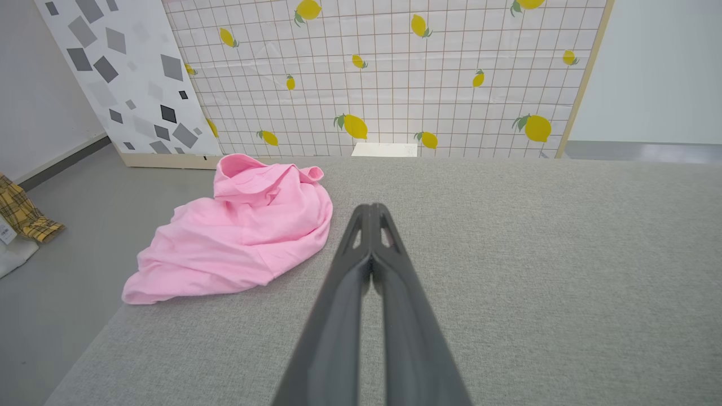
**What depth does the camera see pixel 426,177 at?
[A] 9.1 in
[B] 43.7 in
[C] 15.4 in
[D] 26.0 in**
C

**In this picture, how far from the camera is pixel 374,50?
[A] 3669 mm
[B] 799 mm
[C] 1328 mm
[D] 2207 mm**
B

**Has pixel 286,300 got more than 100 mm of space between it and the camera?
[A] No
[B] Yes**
B

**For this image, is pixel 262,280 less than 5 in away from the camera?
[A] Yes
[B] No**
B

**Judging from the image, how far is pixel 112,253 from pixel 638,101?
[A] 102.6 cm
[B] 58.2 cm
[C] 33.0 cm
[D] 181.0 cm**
D

